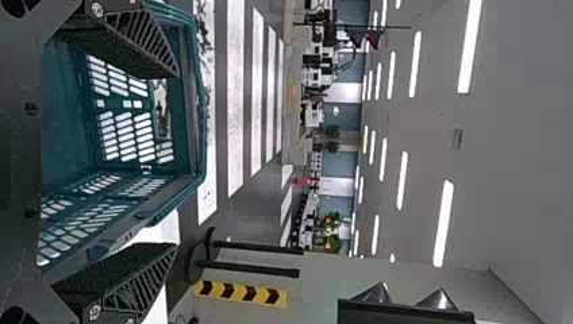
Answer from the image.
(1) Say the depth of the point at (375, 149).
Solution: 9.84 m
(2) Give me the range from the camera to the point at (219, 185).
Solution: 2.92 m
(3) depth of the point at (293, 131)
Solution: 7.26 m
